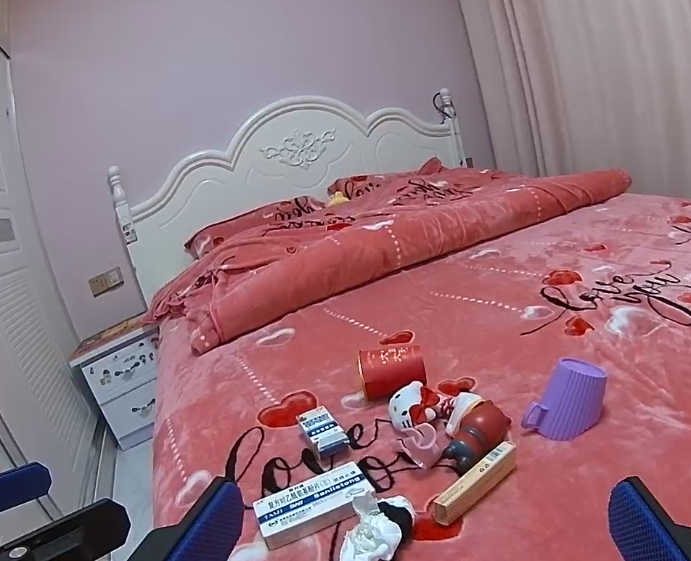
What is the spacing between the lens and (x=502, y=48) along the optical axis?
2172 mm

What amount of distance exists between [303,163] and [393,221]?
121.1 cm

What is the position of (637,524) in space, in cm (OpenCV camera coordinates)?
(6.8, 5.6, 7.8)

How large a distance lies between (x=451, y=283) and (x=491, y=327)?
0.301 meters

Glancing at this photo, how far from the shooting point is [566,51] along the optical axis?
1.838m

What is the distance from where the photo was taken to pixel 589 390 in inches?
14.68

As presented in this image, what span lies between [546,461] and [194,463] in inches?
16.82

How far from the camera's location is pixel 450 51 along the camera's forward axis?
8.051 feet

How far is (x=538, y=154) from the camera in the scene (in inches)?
87.86

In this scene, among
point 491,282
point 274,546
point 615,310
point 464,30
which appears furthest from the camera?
point 464,30

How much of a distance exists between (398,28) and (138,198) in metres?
1.666

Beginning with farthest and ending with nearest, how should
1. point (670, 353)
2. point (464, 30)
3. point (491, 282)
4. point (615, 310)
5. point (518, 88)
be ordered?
point (464, 30)
point (518, 88)
point (491, 282)
point (615, 310)
point (670, 353)

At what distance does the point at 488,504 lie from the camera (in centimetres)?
32.7

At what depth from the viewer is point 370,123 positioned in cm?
234.6

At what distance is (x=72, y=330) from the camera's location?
75.36 inches

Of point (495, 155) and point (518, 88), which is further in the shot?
point (495, 155)

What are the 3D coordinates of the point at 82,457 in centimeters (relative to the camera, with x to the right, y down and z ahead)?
(-102.4, 59.9, 138.5)

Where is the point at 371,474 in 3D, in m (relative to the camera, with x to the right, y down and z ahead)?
(0.023, 0.193, 0.419)

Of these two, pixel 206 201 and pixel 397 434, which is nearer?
pixel 397 434

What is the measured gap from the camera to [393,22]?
2302 mm

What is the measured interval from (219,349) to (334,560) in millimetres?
702

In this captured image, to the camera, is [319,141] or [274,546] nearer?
[274,546]

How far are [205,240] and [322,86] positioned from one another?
992 mm
